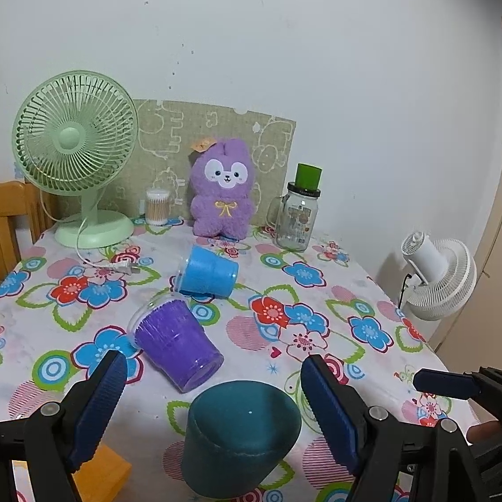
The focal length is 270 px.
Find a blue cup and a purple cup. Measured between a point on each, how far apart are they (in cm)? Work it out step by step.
Blue cup: at (205, 273), depth: about 36.5 cm
Purple cup: at (163, 327), depth: about 24.7 cm
Gap across the image: about 6.4 cm
Depth gap = 36.5 - 24.7 = 11.8 cm
Total distance = sqrt(gap across the image^2 + depth gap^2) = sqrt(6.4^2 + 11.8^2) = 13.4 cm
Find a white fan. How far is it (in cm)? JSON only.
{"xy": [444, 265], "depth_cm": 60.3}
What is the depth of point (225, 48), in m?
0.442
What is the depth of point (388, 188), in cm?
67.6
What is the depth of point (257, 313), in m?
0.382
